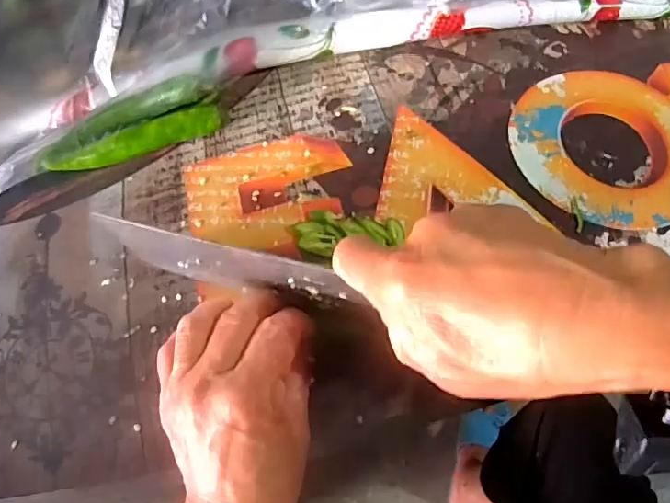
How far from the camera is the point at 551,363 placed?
174 millimetres

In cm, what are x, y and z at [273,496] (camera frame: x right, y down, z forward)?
(-2.9, 11.3, 24.4)

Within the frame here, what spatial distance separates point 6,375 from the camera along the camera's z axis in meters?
0.329

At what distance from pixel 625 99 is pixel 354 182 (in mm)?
215

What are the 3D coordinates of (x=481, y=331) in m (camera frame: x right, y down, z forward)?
(0.050, 0.027, 0.186)

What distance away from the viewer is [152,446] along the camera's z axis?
0.297m

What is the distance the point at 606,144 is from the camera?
1.166 ft

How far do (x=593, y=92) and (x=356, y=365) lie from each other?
26.7cm

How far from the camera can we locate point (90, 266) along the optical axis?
0.359 m

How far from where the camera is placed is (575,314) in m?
0.170

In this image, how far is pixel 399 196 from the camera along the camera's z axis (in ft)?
1.160

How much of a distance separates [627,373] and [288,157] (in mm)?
272

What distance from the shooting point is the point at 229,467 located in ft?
0.790

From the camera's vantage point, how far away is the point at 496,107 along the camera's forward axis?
383mm

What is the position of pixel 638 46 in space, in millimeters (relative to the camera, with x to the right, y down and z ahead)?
(251, -178, 403)
